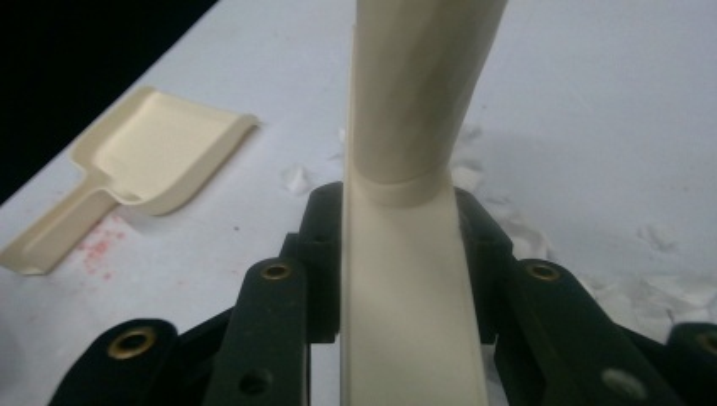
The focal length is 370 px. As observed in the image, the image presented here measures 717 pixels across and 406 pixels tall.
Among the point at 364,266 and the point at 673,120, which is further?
the point at 673,120

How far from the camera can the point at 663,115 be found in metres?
0.17

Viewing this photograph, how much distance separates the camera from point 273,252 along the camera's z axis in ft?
0.66

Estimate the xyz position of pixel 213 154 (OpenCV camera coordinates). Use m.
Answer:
(-0.098, -0.034, 0.251)

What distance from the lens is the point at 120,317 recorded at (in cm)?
21.2

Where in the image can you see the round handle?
(420, 83)

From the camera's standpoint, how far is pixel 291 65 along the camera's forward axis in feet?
1.02

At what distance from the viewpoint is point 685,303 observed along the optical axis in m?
0.12

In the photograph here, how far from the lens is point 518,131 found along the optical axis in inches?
7.51

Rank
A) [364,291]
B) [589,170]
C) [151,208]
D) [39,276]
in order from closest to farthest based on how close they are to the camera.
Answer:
[364,291]
[589,170]
[151,208]
[39,276]

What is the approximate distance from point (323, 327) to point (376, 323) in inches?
0.52

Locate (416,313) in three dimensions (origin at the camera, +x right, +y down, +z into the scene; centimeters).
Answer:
(1.2, 2.2, 7.5)

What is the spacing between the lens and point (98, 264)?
9.69 inches

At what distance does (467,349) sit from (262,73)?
1.000 ft

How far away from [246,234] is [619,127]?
0.20 metres

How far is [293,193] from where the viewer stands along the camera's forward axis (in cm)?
22.1

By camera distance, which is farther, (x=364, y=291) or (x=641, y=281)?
(x=641, y=281)

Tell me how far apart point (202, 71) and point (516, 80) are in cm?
29.7
